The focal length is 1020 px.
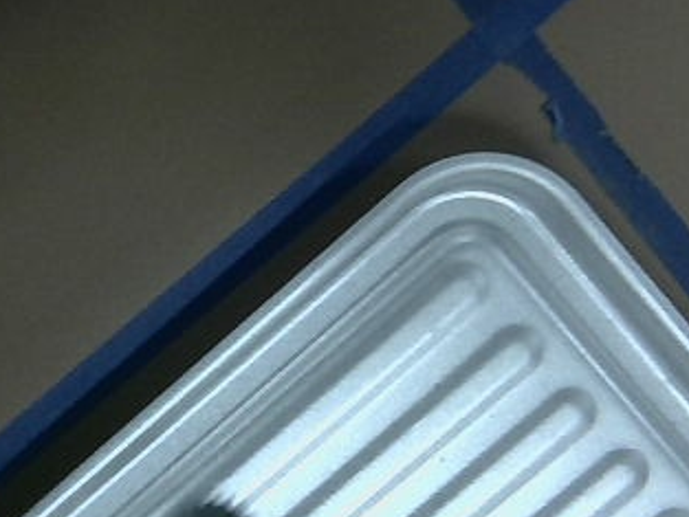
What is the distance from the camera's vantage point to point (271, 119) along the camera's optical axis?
0.765ft

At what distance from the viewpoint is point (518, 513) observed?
0.247 meters

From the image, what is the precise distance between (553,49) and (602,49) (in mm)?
11

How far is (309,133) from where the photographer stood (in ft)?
0.769

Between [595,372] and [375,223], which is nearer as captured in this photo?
[375,223]

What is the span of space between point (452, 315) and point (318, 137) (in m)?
0.052

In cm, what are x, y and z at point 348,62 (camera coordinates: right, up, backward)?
(0.1, 4.4, -23.4)

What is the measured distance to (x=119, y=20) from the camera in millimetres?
228

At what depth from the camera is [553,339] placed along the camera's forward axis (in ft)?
0.798

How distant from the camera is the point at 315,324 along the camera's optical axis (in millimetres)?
236

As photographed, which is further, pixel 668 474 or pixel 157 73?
pixel 668 474

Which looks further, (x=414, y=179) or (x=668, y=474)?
(x=668, y=474)

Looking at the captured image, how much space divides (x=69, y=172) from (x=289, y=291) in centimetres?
5.7

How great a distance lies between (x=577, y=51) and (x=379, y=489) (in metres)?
0.112

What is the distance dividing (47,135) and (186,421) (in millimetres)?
73

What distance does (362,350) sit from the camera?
23.9 centimetres

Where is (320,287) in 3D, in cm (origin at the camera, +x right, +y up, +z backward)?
(-0.6, -0.6, -23.1)

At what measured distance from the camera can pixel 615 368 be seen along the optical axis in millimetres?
245

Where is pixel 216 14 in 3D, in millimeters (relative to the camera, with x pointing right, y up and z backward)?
(-29, 55, -230)

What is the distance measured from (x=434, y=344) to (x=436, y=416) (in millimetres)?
18

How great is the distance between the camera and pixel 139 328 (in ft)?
0.771
